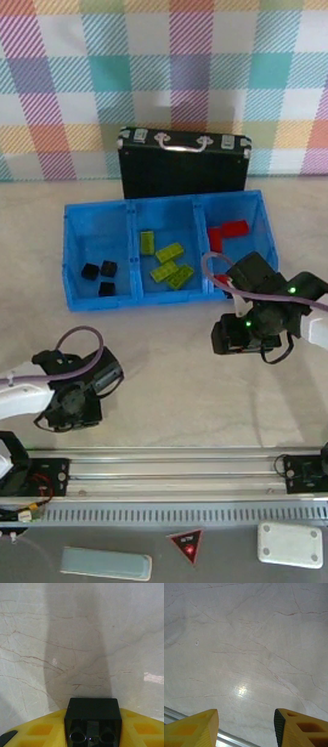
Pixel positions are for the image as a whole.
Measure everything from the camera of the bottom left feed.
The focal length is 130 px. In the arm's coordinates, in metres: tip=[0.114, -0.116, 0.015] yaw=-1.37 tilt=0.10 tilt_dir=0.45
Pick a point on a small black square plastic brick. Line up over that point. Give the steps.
Small black square plastic brick: at (93, 711)
Spot straight below the gripper: (92, 716)
Gap right in the image ~ 0.001 m
Gap up in the image ~ 0.013 m
Image right, in the arm's axes = (cos(yaw), sin(yaw)) = (cos(-1.37), sin(-1.37)) = (0.199, -0.980)
Image up, in the arm's axes = (-sin(yaw), cos(yaw)) = (0.980, 0.199)
Move = gap right * image right + gap up * image up = 0.001 * (0.199, -0.980) + 0.013 * (0.980, 0.199) = (0.013, 0.002) m
New position = tip + move = (0.114, -0.116) + (0.013, 0.002) = (0.127, -0.114) m
Length of the move = sqrt(0.013**2 + 0.002**2) = 0.013 m
Already lined up (within 0.02 m)? 0.013 < 0.02, so yes
